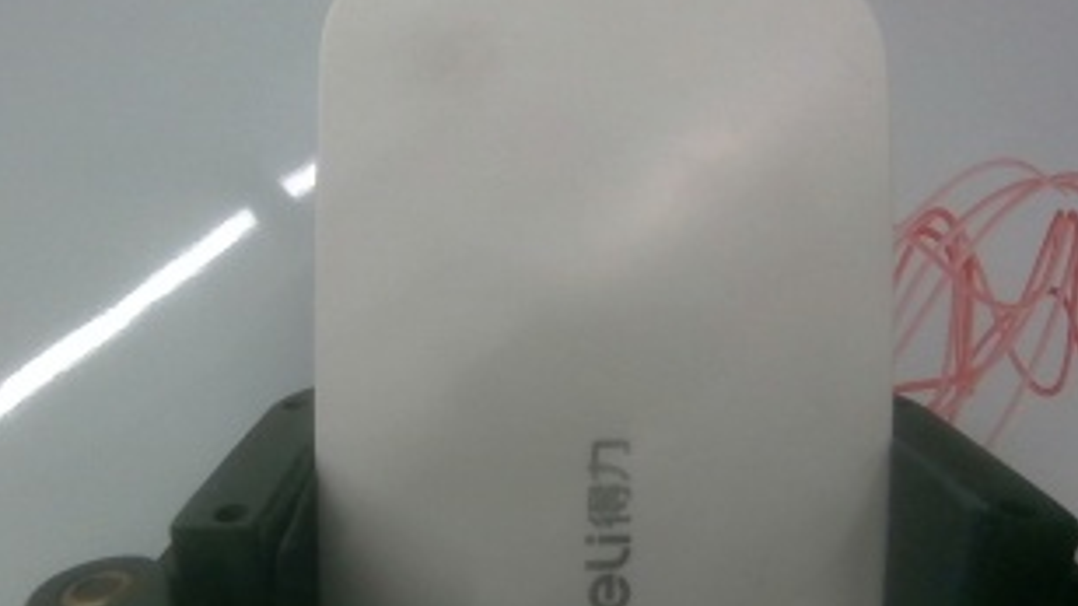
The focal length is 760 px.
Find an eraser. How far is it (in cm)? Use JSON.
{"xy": [603, 387], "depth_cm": 8.1}
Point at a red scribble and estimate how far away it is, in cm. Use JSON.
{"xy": [1009, 288], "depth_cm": 16.8}
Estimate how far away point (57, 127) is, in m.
0.129
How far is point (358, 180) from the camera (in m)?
0.081
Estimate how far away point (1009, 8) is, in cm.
17.1
